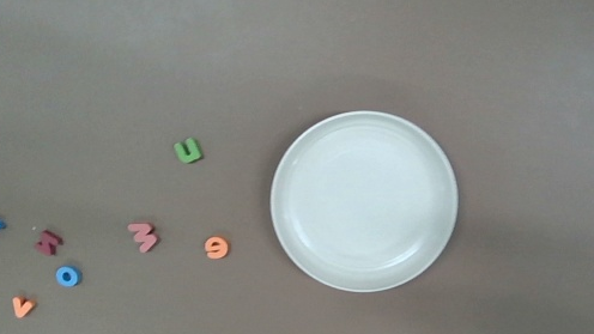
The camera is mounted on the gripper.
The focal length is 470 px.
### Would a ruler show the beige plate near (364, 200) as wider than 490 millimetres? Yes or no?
no

